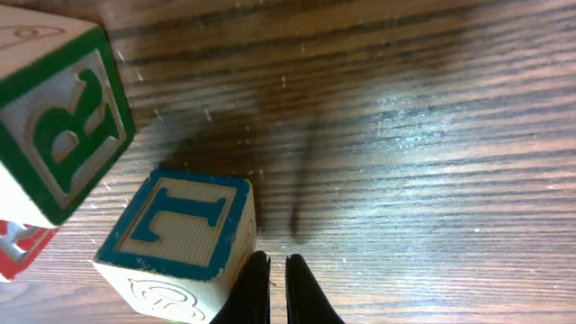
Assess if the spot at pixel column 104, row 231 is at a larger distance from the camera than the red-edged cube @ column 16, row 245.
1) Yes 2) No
1
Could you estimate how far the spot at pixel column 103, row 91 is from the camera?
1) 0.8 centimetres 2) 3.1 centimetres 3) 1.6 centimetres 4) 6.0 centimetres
4
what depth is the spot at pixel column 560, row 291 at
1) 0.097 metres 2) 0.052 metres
1
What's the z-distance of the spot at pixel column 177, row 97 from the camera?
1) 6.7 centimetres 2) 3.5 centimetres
1
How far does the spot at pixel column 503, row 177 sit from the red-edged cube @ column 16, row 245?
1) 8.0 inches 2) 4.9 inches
2
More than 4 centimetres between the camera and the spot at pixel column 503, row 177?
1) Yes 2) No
1
